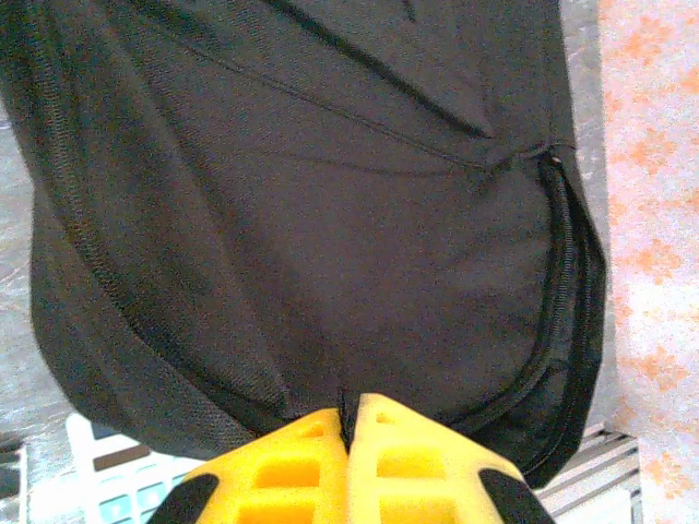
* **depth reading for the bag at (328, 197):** 23 centimeters
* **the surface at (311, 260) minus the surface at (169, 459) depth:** -7 centimeters
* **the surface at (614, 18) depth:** 56 centimeters
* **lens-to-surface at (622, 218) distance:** 57 centimeters
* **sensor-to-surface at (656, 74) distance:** 52 centimeters
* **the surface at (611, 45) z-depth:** 56 centimeters
